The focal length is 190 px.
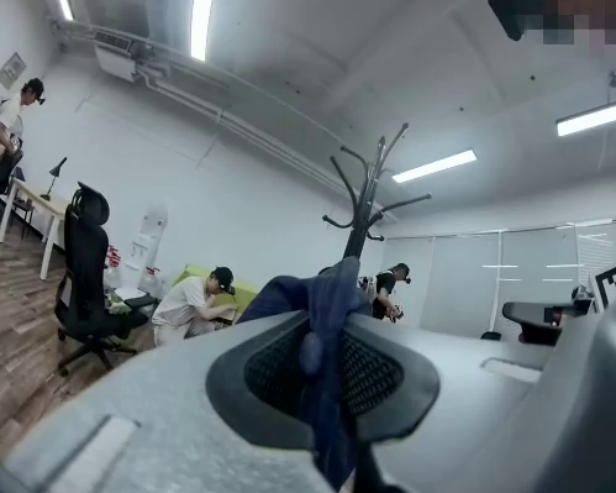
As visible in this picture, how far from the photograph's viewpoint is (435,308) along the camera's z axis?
2576 millimetres

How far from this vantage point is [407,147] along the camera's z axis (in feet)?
9.558

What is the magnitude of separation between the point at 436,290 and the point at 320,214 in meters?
2.463

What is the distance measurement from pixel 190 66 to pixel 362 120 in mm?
2963

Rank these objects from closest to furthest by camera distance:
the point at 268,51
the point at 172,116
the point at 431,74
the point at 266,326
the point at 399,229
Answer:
the point at 266,326, the point at 431,74, the point at 268,51, the point at 172,116, the point at 399,229

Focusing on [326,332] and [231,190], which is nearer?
[326,332]

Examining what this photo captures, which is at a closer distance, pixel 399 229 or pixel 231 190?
pixel 231 190

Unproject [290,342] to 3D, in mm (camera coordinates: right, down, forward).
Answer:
(-9, 50, 92)

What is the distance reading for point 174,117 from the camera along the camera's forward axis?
223.4 centimetres

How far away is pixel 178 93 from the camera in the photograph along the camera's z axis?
1.845m

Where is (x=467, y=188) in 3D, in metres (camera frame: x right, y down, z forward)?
(2.875, -0.963, 2.595)

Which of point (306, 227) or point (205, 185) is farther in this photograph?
point (306, 227)

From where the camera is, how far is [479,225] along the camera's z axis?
7.672 feet

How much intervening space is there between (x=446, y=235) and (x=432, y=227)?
1.114 ft

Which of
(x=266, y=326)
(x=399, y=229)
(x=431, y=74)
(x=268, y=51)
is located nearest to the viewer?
(x=266, y=326)

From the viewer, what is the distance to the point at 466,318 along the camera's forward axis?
213.8 centimetres

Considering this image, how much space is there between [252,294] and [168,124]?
2955 mm

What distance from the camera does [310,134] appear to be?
9.795ft

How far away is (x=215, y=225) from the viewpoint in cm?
268.2

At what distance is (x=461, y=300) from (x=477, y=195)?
1808 millimetres

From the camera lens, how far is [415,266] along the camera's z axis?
313.3 centimetres

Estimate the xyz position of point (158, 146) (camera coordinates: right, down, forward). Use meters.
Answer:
(-2.341, -1.460, 2.179)

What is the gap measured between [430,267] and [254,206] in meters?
3.162
